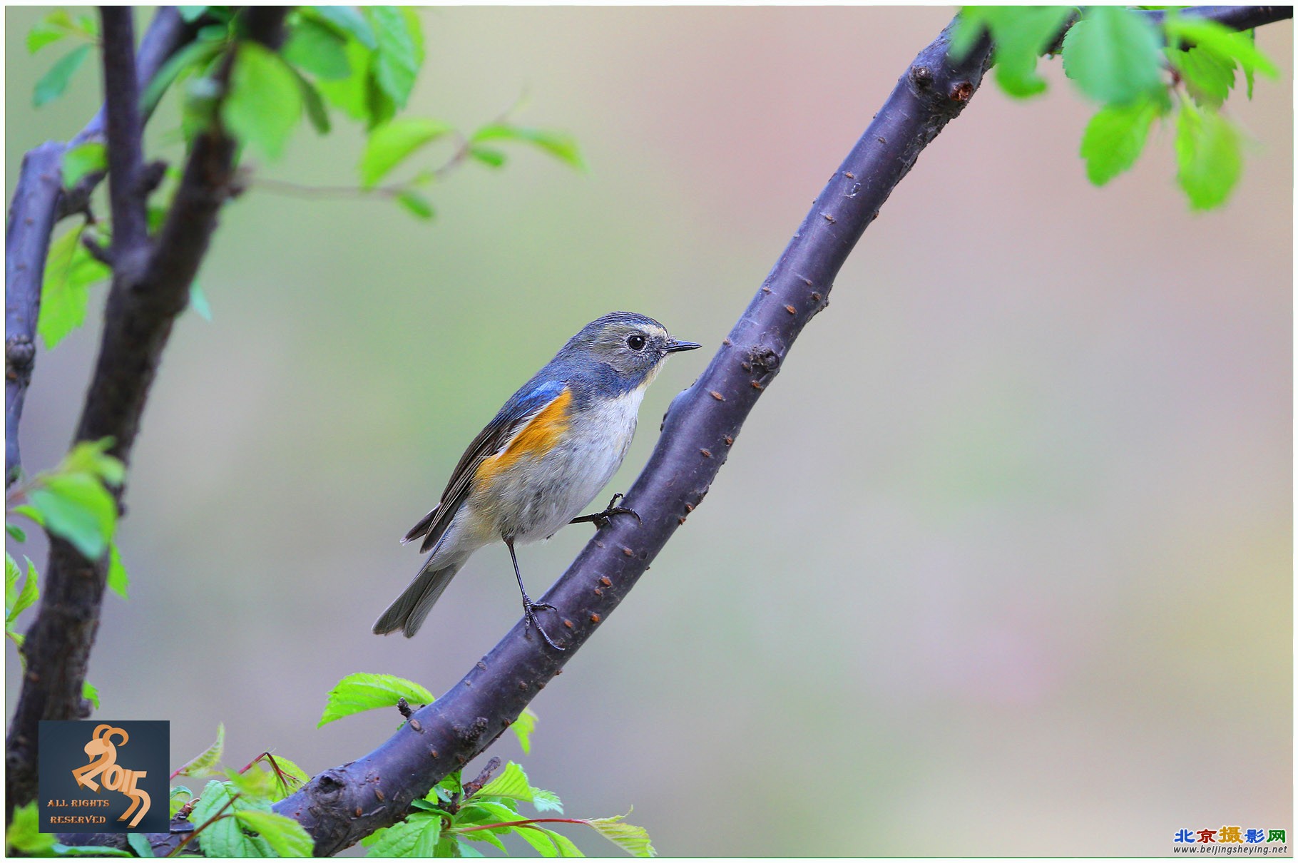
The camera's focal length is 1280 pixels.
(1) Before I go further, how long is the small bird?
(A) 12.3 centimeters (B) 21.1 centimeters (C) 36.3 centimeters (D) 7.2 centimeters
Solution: A
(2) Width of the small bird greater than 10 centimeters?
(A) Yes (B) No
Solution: B
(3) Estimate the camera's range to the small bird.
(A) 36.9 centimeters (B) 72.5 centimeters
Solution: A
